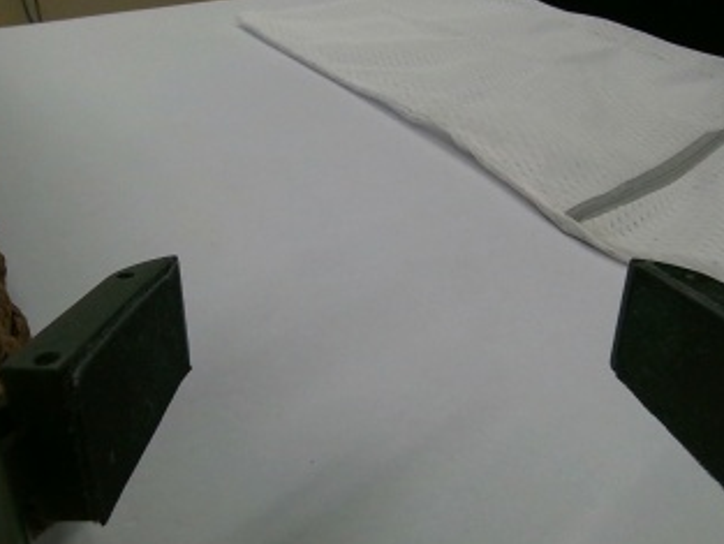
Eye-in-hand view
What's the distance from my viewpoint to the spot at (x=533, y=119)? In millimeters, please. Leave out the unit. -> 313
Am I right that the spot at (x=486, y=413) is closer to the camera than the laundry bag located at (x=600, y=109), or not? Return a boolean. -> true
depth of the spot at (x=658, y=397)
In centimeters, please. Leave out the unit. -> 8.7
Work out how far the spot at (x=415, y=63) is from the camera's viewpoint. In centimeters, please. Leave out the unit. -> 36.3
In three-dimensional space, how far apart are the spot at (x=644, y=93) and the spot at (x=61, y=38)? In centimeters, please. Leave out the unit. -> 41.1
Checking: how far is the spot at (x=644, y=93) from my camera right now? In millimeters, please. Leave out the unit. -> 357
